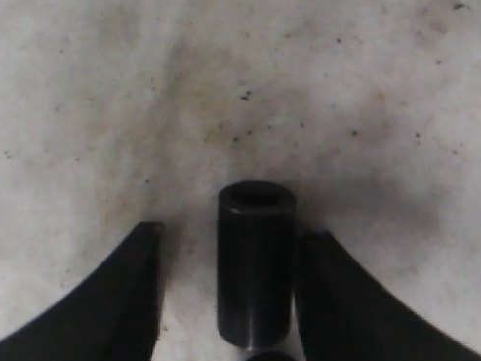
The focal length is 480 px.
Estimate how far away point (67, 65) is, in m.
0.115
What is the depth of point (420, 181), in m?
0.114
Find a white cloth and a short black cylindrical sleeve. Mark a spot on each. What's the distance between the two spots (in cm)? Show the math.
White cloth: at (203, 54), depth ≈ 11.2 cm
Short black cylindrical sleeve: at (256, 263), depth ≈ 10.7 cm
Difference across the image ≈ 4.9 cm
Depth difference = 11.2 − 10.7 = 0.5 cm
Total distance = √(difference across the image² + depth difference²) = √(4.9² + 0.5²) = 4.9 cm
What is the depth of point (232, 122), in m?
0.115
